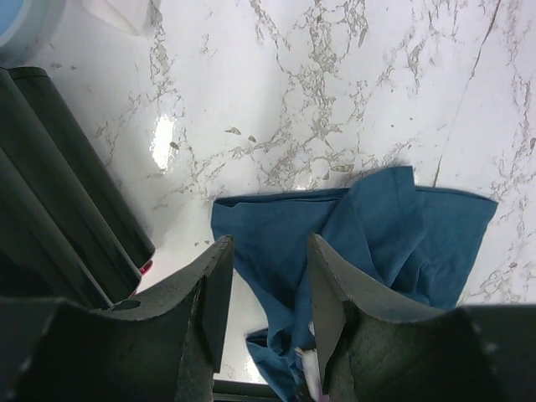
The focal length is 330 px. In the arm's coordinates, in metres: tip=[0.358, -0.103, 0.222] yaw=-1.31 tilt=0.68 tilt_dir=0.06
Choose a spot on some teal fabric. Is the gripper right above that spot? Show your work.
Teal fabric: at (412, 236)
Spot straight below the gripper: (241, 177)
Error right in the image ≈ 0.198 m
Error up in the image ≈ -0.075 m
Image right, in the arm's axes = (cos(yaw), sin(yaw)) = (cos(-1.31), sin(-1.31)) = (0.258, -0.966)
Image up, in the arm's axes = (-sin(yaw), cos(yaw)) = (0.966, 0.258)
Move = error right · image right + error up · image up = 0.198 · (0.258, -0.966) + (-0.075) · (0.966, 0.258) = (-0.021, -0.211) m
Target = tip + move = (0.358, -0.103) + (-0.021, -0.211) = (0.337, -0.314) m
Length of the move = √((-0.021)² + (-0.211)²) = 0.212 m
Lined up (within 0.02 m)? 0.212 ≥ 0.02, so no
